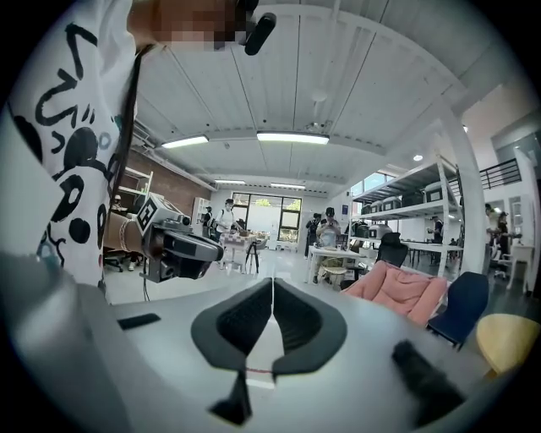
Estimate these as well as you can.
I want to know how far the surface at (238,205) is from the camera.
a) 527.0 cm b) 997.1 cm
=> a
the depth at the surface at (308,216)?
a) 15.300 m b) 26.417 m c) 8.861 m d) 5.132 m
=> d
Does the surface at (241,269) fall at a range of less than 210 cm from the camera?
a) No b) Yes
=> a
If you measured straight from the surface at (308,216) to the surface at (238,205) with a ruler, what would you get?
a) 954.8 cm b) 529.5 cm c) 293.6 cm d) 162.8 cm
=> c
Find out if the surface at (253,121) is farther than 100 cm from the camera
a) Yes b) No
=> a
